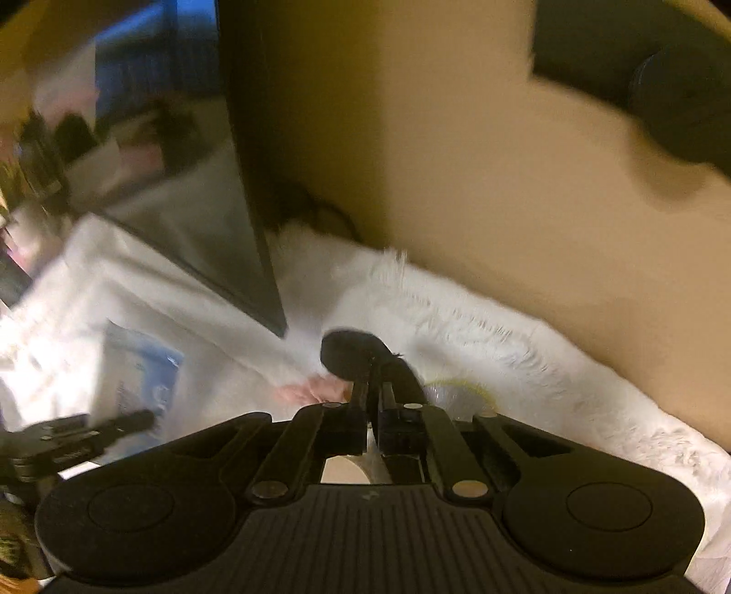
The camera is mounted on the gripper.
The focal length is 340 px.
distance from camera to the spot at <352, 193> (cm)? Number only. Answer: 33.1
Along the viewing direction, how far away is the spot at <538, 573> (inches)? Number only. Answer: 1.4
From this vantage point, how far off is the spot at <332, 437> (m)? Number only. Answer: 0.087
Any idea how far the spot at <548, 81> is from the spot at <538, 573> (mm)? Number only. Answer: 229
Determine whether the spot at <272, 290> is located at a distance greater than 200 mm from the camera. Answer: yes
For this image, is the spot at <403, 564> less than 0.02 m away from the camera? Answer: no
